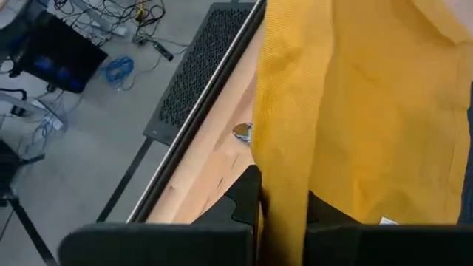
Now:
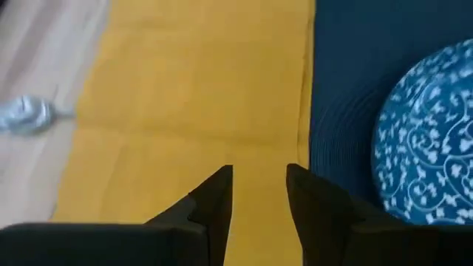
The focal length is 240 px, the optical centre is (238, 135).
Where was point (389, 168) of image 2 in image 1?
out of view
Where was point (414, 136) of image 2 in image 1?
out of view
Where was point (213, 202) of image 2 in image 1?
on the gripper
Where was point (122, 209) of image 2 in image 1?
hidden
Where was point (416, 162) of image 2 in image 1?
out of view
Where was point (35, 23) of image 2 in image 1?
[257, 76]
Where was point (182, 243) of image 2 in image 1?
on the gripper
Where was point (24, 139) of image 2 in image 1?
[247, 145]
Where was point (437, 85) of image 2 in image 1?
out of view
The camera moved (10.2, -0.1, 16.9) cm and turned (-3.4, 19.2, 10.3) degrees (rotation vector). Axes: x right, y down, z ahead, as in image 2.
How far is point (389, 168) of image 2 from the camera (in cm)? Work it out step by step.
Match in image 1: out of view, so can't triangulate
Estimated depth ≈ 18.3 cm
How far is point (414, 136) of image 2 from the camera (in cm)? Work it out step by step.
Match in image 1: out of view, so can't triangulate
Estimated depth ≈ 19.3 cm
